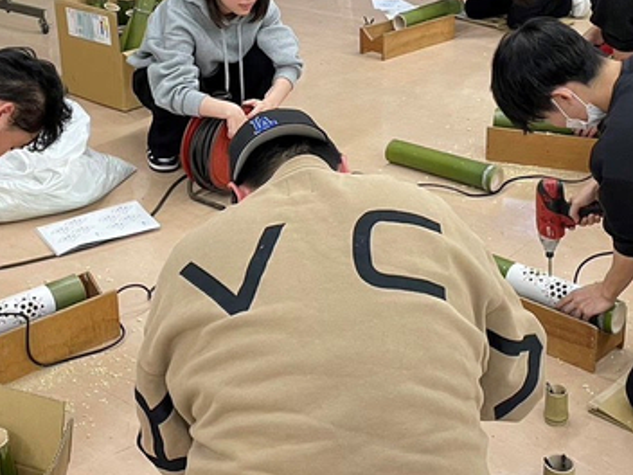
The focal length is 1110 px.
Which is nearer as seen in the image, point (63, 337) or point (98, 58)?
point (63, 337)

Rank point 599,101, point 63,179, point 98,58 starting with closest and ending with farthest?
1. point 599,101
2. point 63,179
3. point 98,58

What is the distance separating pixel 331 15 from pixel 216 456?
403cm

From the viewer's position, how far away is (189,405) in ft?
4.38

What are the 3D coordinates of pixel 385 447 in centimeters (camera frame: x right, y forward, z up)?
(7, 119, -22)

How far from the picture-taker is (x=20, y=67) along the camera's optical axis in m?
1.94

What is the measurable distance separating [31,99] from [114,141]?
181 cm

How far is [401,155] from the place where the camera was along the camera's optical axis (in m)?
3.44

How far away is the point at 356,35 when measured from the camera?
478cm

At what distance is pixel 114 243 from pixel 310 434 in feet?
6.37

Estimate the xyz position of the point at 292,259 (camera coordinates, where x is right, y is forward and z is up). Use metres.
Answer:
(-0.03, 1.24, -0.03)

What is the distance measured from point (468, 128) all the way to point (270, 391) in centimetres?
269

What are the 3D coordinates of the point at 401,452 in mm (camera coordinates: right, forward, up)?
(92, 1191, -231)

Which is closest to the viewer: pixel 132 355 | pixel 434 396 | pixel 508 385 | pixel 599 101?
pixel 434 396

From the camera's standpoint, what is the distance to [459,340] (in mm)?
1263

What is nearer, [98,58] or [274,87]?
[274,87]

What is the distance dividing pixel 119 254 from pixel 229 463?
180 centimetres

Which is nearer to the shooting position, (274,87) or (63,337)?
(63,337)

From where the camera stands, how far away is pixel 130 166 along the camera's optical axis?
3475mm

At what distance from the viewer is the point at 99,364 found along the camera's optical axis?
2.49m

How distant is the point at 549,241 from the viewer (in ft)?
8.51

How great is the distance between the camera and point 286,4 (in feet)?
17.3
